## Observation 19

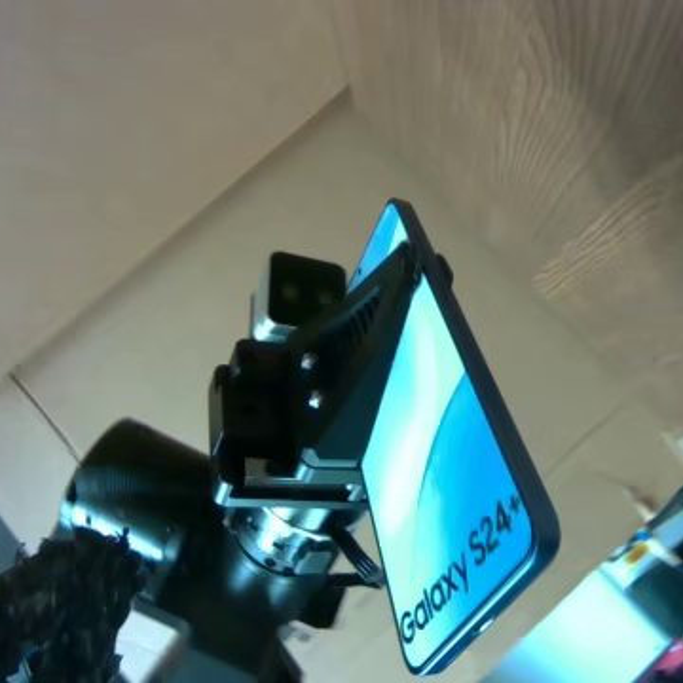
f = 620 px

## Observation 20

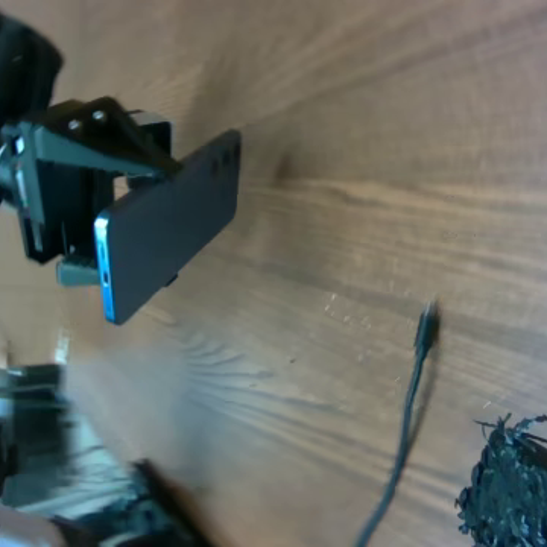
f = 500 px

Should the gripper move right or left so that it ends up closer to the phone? left
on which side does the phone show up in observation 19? right
